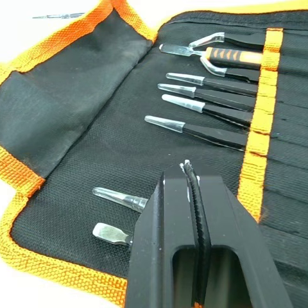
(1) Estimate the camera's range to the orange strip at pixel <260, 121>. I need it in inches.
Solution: Depth: 5.0 inches.
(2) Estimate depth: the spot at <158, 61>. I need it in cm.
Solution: About 17.4 centimetres from the camera.
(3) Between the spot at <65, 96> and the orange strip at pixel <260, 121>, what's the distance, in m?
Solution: 0.104 metres or so.
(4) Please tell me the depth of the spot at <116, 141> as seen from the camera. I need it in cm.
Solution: Roughly 13.2 centimetres.
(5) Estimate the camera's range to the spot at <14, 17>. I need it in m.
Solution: It's roughly 0.254 metres from the lens.
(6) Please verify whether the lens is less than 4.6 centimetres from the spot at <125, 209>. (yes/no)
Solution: No.
